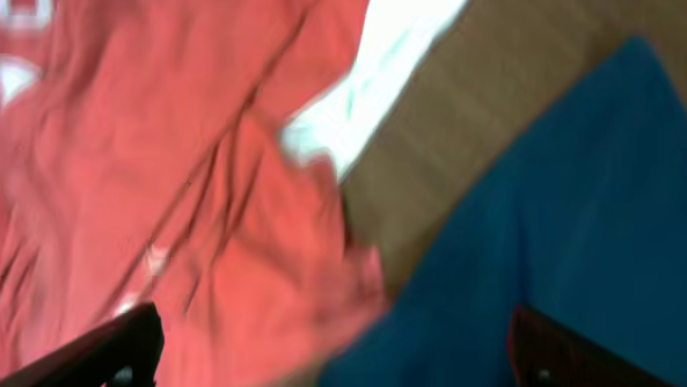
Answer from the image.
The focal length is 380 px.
[request] Depth reading at the surface at 660,240?
[reply] approx. 11.4 inches
[request] how far behind the surface at 306,6, depth-wise, is the surface at 451,350?
[reply] approx. 1.7 inches
[request] How much distance separates the camera from the surface at 42,57?
[reply] approx. 9.0 inches
